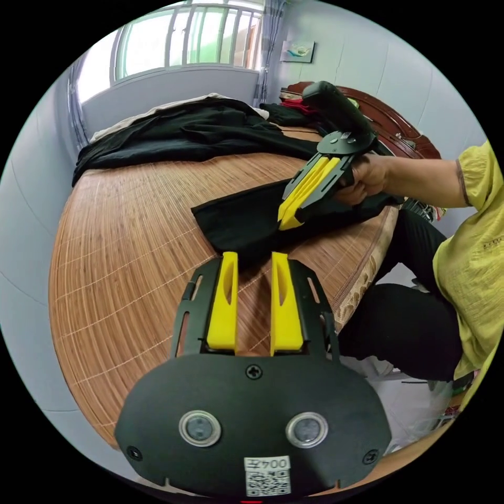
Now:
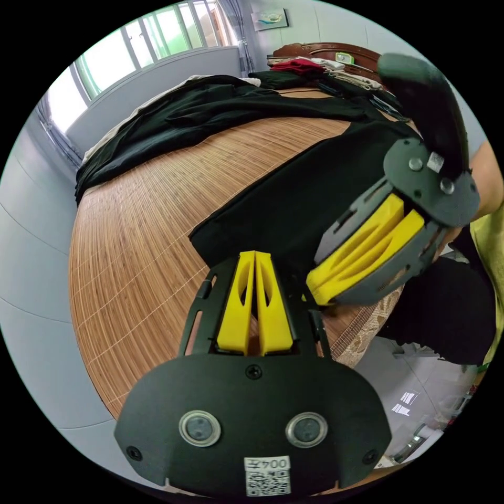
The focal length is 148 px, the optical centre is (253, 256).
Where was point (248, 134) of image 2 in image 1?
[248, 164]
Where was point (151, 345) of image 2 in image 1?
[136, 326]
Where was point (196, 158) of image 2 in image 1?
[200, 174]
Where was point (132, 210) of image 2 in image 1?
[134, 203]
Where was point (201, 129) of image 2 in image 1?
[210, 149]
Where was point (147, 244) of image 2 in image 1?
[146, 237]
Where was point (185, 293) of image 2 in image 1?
[177, 284]
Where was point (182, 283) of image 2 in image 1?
[175, 275]
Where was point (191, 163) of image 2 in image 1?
[196, 176]
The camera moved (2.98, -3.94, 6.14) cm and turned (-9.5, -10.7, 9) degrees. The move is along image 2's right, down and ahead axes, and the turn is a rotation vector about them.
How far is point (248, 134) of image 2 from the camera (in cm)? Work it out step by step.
In image 1: (248, 164)
Lens distortion: too large to triangulate
Depth by eye ~ 44.2 cm
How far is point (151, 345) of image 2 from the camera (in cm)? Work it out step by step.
In image 1: (136, 326)
Lens distortion: too large to triangulate
Depth by eye ~ 20.6 cm
